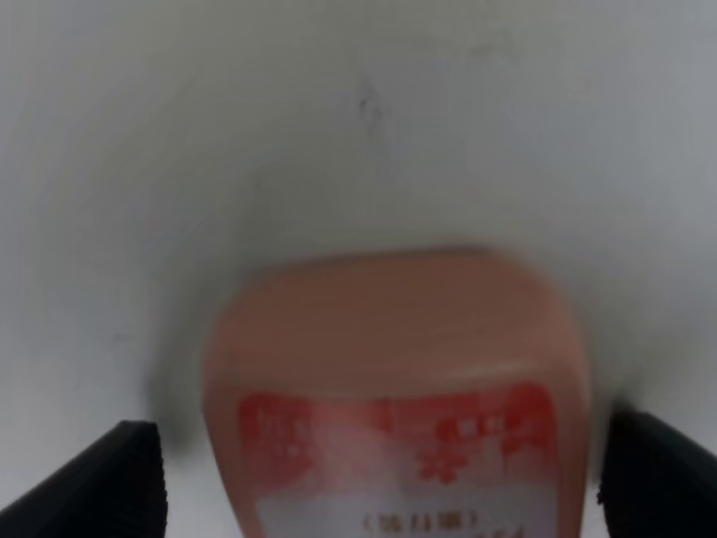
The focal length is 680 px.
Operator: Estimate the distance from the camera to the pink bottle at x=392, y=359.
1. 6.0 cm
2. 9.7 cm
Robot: 2
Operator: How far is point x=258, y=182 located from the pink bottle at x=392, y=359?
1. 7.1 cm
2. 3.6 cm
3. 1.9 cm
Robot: 2
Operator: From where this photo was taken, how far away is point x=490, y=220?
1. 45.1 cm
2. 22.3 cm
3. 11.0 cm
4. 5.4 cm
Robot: 3
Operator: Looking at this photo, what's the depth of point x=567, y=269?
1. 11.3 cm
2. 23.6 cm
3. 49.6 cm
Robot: 1
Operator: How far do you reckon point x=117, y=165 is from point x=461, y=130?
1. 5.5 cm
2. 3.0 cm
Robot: 1
